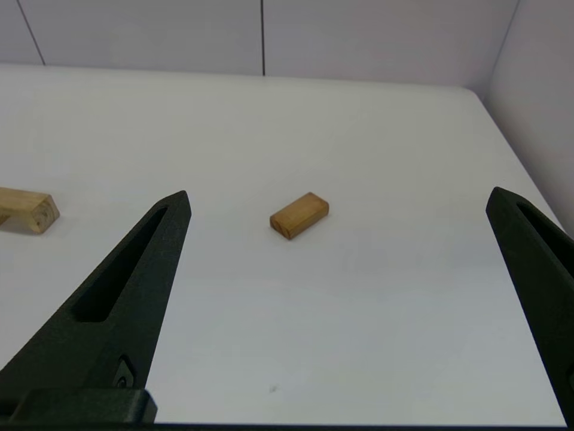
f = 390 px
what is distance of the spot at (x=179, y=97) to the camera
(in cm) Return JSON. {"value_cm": 61.9}
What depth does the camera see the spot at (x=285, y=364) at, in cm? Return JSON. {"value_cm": 28.3}
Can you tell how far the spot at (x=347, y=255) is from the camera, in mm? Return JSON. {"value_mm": 365}
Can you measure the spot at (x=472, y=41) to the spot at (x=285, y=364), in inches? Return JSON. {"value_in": 23.5}
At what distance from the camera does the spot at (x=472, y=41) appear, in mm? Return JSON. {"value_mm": 615}
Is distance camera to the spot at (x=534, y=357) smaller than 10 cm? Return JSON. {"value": false}
